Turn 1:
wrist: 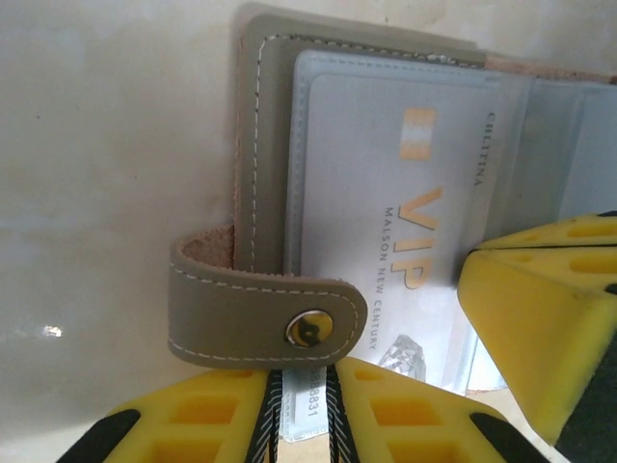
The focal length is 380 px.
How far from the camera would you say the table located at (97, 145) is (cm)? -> 7.2 cm
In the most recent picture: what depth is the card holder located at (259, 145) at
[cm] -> 8.1 cm
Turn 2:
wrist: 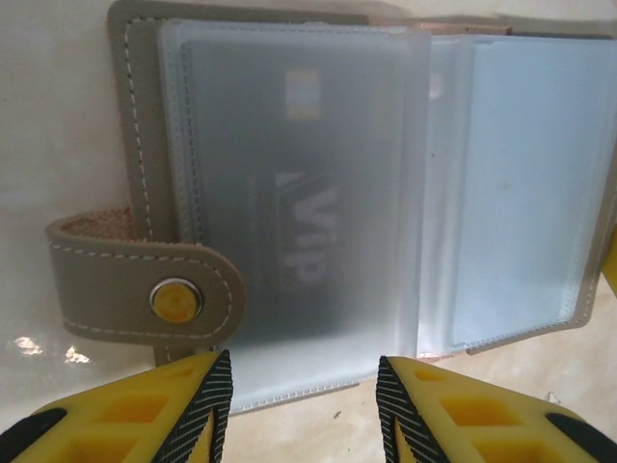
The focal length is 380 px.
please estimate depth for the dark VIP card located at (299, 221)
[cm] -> 9.7 cm
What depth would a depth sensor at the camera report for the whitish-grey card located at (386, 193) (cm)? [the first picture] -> 8.9 cm
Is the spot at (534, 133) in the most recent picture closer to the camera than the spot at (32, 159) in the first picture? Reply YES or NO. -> NO
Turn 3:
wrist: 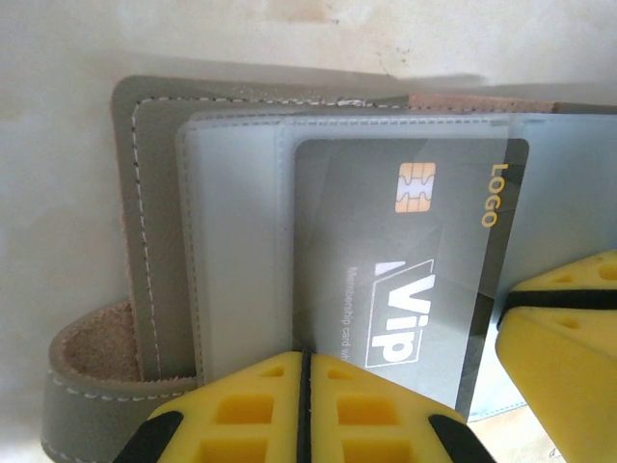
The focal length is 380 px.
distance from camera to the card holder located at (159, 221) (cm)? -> 7.1 cm
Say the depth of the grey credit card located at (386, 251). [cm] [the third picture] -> 8.8 cm
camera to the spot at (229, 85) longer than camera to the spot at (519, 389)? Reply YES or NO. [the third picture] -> NO
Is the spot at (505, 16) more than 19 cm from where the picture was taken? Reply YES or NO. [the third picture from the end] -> NO
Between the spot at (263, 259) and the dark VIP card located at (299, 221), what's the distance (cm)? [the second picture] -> 1.3 cm
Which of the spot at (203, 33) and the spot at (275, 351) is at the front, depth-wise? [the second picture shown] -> The spot at (203, 33)
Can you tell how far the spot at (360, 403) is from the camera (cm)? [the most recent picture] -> 7.2 cm
